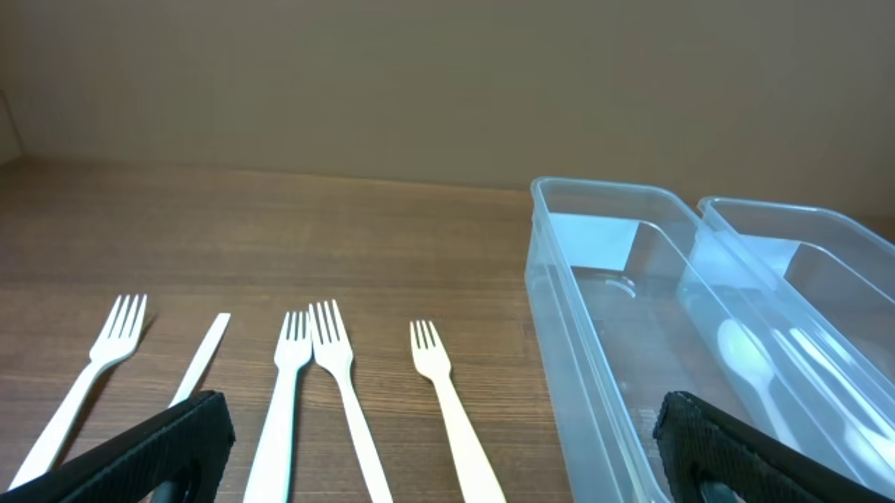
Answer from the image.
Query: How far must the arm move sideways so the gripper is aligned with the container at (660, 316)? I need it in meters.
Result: 0.194 meters to the right
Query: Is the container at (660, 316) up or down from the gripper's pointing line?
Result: Down
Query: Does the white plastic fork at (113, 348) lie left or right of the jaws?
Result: Left
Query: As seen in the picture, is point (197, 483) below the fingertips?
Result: Yes
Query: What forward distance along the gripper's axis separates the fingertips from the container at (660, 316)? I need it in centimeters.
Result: 27.4 centimeters
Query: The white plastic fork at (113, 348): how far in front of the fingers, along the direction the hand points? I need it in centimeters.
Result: 18.8 centimeters
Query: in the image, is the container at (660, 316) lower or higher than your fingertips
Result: Higher
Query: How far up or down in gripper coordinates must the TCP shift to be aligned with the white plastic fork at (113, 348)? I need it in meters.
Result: 0.132 meters down
